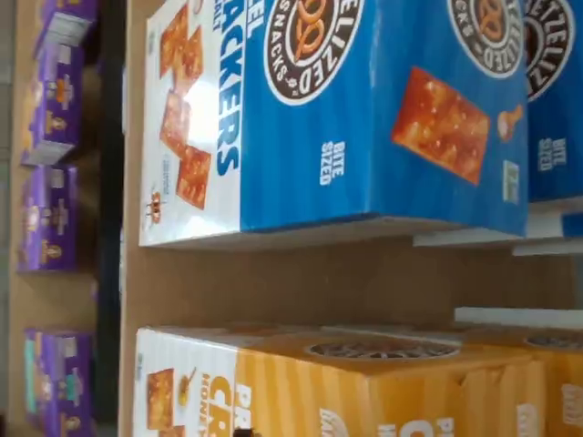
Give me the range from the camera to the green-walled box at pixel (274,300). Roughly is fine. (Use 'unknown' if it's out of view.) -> unknown
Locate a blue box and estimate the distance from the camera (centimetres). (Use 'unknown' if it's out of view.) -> (364,119), 16 cm
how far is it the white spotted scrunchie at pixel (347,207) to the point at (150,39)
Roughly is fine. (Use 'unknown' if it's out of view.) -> unknown
